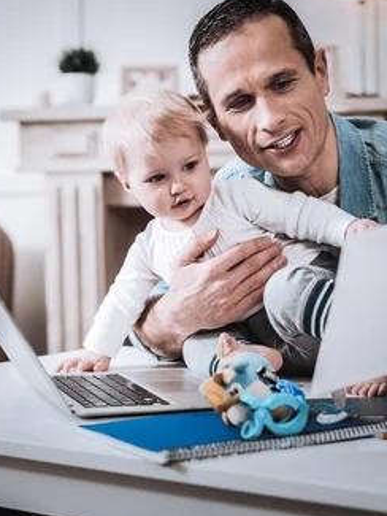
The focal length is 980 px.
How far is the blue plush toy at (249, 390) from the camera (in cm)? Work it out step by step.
Opposite edges: (220, 365), (298, 434)
Real span ≈ 9.9 cm
Span in the image = sqrt((298 - 220)^2 + (434 - 365)^2) = 104 px
Distance from the camera = focal length * real span / span in the image = 980 * 9.9 / 104 = 93.3 cm
